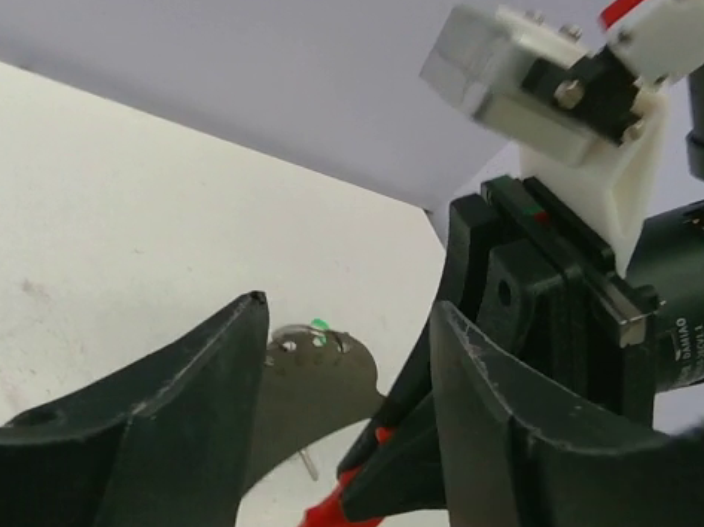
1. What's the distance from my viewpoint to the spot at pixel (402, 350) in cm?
I'd estimate 68.0 cm.
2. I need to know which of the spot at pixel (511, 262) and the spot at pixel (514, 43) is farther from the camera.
The spot at pixel (511, 262), I'd say.
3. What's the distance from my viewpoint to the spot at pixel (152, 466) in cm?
Around 7.6 cm.
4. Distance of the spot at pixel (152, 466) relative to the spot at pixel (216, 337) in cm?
Estimated: 3.8 cm.
